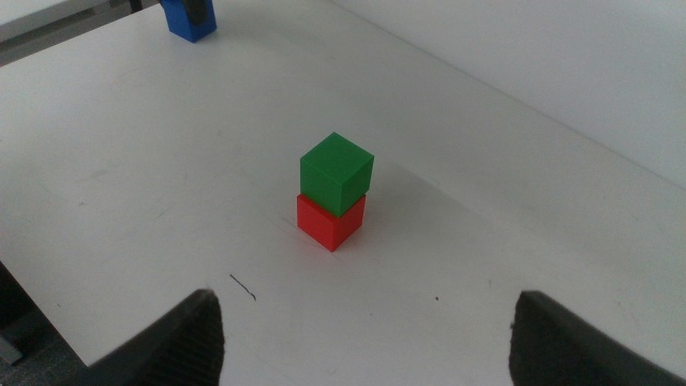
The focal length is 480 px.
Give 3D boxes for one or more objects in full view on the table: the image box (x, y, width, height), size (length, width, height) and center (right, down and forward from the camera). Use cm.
1. red cube: [297, 194, 69, 58], [6.7, 3.3, 5.0], [-1.2, 3.3, 48.7] cm

